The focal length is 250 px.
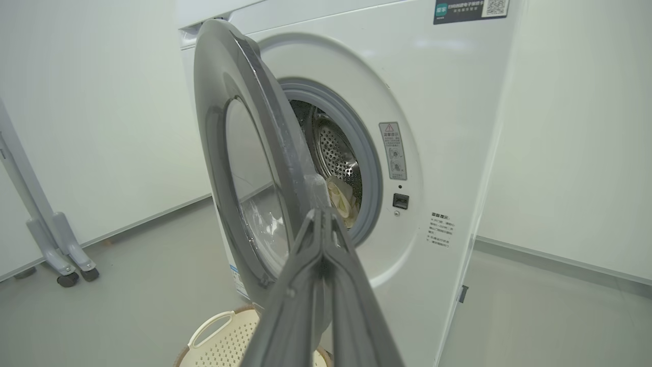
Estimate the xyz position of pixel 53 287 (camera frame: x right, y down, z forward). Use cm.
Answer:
(-94.7, 35.6, 82.1)

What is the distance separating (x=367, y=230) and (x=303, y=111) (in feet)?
0.698

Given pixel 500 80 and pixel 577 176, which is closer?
pixel 500 80

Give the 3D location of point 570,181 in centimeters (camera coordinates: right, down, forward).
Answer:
(72.5, -1.0, 72.6)

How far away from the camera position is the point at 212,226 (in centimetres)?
119.1

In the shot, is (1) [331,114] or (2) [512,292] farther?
(2) [512,292]

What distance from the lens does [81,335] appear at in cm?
66.3

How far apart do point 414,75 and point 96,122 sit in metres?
1.262

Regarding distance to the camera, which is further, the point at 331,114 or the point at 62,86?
the point at 62,86

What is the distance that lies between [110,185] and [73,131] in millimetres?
261

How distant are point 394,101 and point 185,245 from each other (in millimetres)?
1066

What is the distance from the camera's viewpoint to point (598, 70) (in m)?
0.613

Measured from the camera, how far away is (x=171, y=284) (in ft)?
2.791

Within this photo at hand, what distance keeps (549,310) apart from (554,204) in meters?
0.325

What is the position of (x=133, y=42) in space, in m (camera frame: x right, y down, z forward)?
(-0.802, -0.595, 1.011)

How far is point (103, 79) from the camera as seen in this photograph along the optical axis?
0.970 meters

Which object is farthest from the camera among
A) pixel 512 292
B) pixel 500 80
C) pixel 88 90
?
pixel 88 90

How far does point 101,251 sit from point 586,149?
5.707ft

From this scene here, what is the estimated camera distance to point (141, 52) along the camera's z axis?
1.041m

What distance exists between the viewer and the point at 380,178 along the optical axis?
0.352 metres

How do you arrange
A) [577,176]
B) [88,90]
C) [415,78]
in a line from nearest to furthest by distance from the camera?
[415,78]
[577,176]
[88,90]

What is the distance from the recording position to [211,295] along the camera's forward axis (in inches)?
31.64

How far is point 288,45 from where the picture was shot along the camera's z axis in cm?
35.0
